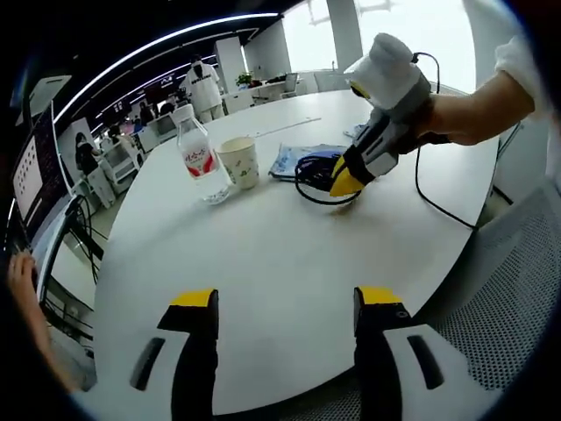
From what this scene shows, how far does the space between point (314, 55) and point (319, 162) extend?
4216 millimetres

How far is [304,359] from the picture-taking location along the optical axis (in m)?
0.12

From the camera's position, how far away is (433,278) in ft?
0.49

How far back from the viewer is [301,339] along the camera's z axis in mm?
140

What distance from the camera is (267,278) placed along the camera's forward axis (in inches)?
7.72

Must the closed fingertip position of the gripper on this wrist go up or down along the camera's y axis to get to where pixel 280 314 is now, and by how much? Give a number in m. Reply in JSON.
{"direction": "down", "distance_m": 0.055}

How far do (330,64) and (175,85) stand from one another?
289.3cm

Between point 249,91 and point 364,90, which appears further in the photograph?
point 249,91

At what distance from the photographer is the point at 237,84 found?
309.0 centimetres

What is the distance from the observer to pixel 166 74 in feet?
10.98

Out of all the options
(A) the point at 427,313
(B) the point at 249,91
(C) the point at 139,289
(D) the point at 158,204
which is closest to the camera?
(A) the point at 427,313

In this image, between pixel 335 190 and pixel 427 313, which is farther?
pixel 335 190

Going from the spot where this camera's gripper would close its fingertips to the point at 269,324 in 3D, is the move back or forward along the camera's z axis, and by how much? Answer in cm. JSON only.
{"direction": "forward", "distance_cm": 3.2}

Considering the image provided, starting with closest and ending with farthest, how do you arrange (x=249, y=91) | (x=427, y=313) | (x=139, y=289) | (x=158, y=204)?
(x=427, y=313)
(x=139, y=289)
(x=158, y=204)
(x=249, y=91)

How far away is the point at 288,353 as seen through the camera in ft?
0.43

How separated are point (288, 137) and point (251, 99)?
3.16m

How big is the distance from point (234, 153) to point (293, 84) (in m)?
3.31

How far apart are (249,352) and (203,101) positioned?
2.88 m

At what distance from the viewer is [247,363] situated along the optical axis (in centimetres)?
12.6

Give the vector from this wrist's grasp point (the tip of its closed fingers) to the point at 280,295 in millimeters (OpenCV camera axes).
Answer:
(-4, 40, 55)

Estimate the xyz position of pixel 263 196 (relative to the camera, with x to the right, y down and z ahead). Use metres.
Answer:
(-0.038, -0.021, 0.309)

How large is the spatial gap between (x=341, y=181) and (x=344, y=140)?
0.27 meters

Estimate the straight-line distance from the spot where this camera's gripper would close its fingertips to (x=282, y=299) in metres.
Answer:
0.07

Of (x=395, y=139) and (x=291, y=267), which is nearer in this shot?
(x=395, y=139)

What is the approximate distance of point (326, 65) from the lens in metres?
2.86

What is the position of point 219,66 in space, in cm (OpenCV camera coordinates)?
(-204.3, -435.7, 414.3)

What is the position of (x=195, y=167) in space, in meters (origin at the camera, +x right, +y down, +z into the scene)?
(-0.140, -0.063, 0.258)
